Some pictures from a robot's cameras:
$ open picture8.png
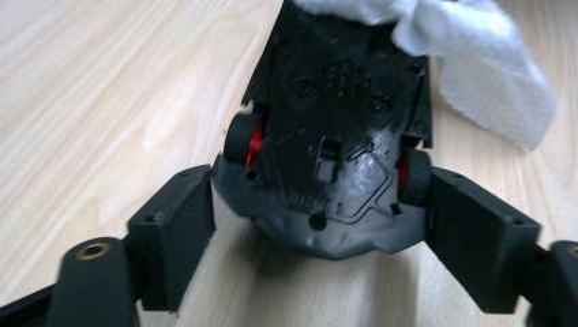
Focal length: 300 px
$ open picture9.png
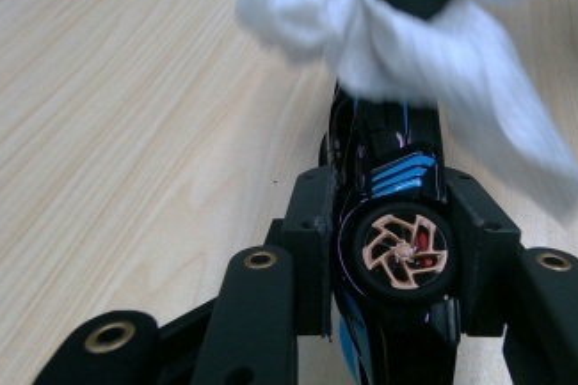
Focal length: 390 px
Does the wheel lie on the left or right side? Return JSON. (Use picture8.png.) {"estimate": "right"}
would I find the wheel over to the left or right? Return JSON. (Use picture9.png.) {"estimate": "right"}
